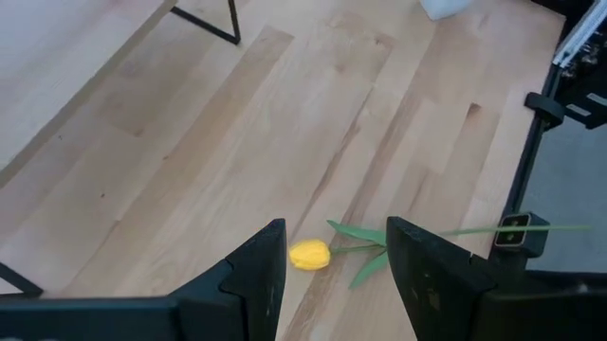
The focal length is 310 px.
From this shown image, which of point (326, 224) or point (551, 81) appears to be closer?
point (326, 224)

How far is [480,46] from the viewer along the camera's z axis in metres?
0.496

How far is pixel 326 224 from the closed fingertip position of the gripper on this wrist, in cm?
27.8

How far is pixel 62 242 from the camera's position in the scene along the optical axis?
351 mm

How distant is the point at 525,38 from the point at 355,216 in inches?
17.14

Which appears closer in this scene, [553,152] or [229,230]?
[229,230]

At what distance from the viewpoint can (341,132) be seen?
42.5 centimetres

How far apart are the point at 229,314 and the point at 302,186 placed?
34.5 cm

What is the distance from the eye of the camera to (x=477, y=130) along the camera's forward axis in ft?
1.465

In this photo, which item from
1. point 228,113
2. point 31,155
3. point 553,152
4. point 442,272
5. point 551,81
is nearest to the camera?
point 442,272

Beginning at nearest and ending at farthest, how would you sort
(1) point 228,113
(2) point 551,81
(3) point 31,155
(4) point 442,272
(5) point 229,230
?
(4) point 442,272 < (3) point 31,155 < (5) point 229,230 < (1) point 228,113 < (2) point 551,81

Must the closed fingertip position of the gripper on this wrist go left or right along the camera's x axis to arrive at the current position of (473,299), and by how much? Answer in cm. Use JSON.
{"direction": "right", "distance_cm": 2.2}

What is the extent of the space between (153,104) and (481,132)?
0.467 meters

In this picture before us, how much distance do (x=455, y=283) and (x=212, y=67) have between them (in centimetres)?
44.7

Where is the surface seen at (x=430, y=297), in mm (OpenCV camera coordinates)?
(31, 31, 76)

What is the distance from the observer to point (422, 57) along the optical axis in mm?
479

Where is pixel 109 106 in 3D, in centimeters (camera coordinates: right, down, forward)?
(-26.3, -9.0, 40.8)

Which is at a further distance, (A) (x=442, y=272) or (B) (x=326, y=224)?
(B) (x=326, y=224)

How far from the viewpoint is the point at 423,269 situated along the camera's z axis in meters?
0.078

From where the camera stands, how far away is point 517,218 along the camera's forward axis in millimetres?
369

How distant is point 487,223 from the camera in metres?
0.403

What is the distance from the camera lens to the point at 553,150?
1289 millimetres

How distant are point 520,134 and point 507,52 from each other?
148 mm

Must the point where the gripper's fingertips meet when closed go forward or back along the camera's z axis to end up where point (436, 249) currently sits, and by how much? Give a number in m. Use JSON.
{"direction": "back", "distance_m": 0.033}

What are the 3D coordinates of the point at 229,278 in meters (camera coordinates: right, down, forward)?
(-0.016, 0.022, 0.065)

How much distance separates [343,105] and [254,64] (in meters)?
0.144

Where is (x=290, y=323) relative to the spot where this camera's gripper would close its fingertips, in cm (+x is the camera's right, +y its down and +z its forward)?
(-2.7, 15.0, 23.6)
